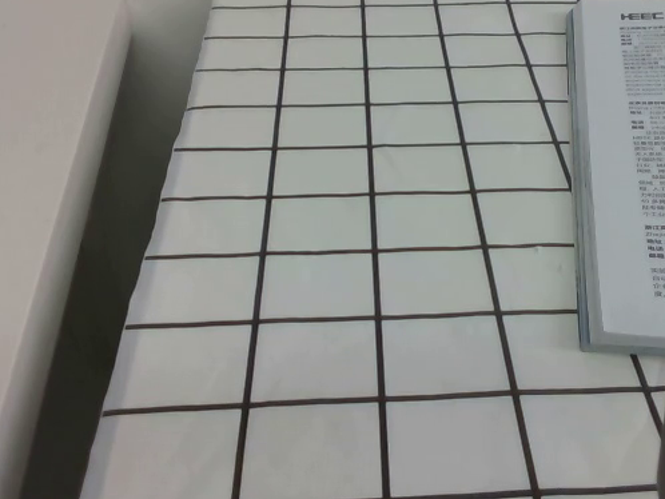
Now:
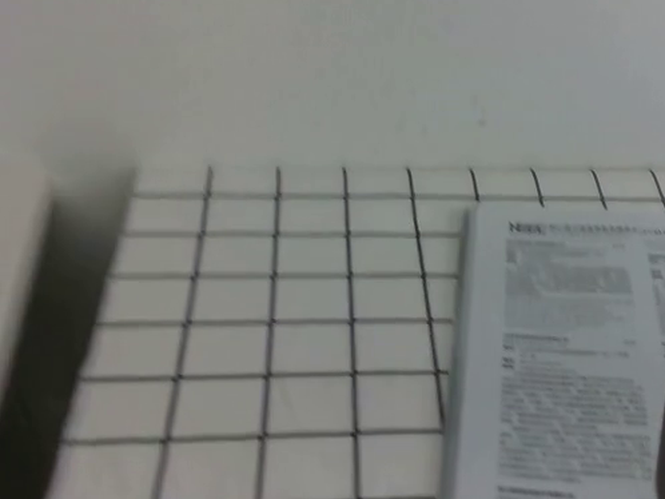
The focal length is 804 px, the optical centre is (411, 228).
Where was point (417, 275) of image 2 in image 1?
[521, 65]
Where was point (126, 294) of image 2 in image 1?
[214, 84]
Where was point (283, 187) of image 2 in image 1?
[368, 1]
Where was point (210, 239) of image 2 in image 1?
[295, 44]
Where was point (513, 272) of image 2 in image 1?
[631, 52]
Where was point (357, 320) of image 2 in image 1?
[460, 102]
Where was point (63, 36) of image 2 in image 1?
out of view
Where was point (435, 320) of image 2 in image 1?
[548, 101]
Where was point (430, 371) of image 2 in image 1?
[548, 141]
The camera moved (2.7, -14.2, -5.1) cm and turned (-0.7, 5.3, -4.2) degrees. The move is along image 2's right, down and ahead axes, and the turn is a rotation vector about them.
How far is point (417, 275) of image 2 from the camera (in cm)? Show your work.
Same point in image 1: (521, 65)
Lens distortion: small
Corrected for the turn = (521, 65) rotated by (0.7, -5.3, 4.2) degrees = (458, 62)
Disparity in y = 62 − 275 = -213 px
Pixels from centre = 62 − 228 = -166 px
Depth = (focal length × move down − pixels from centre × move ahead) / disparity = (804 × (-14.2) − (-166) × (-5.1)) / (-213) = (-11416.8 − 846.6) / (-213) = -12263.4 / (-213) = 57.6 cm
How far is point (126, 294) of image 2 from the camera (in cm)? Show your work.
Same point in image 1: (214, 84)
Lens distortion: small
Corrected for the turn = (214, 84) rotated by (0.7, -5.3, 4.2) degrees = (145, 53)
Disparity in y = 53 − 294 = -241 px
Pixels from centre = 53 − 228 = -175 px
Depth = (focal length × move down − pixels from centre × move ahead) / disparity = (804 × (-14.2) − (-175) × (-5.1)) / (-241) = (-11416.8 − 892.5) / (-241) = -12309.3 / (-241) = 51.1 cm
